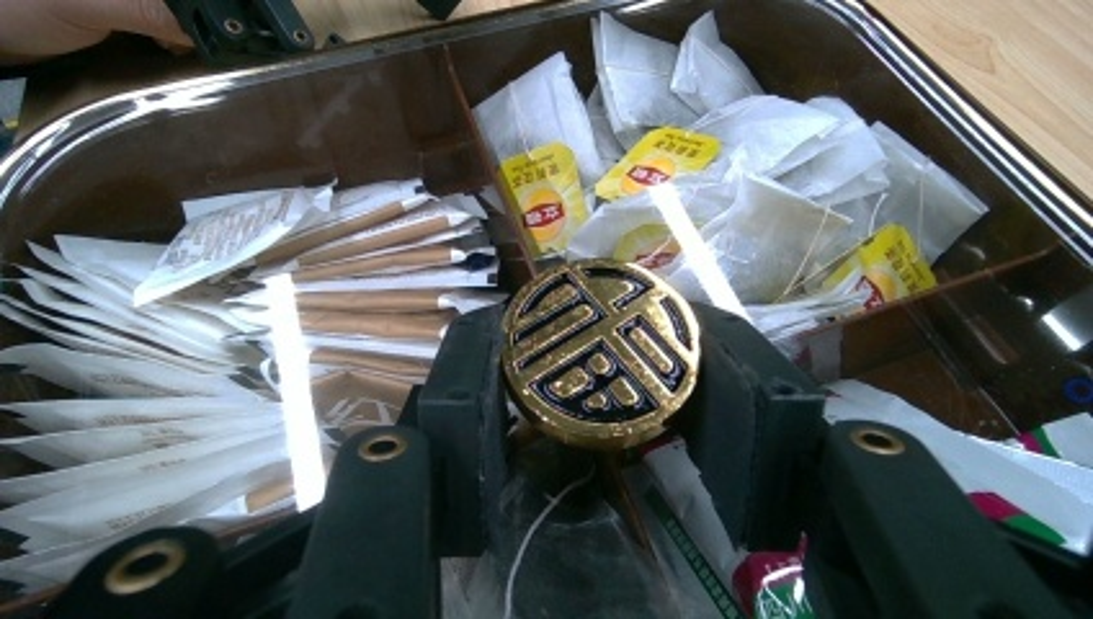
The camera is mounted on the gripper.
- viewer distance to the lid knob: 3 inches
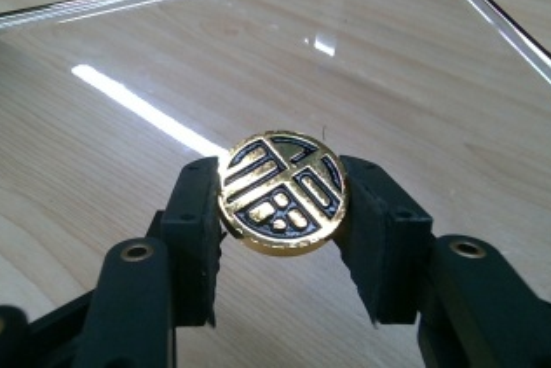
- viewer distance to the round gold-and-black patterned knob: 4 inches
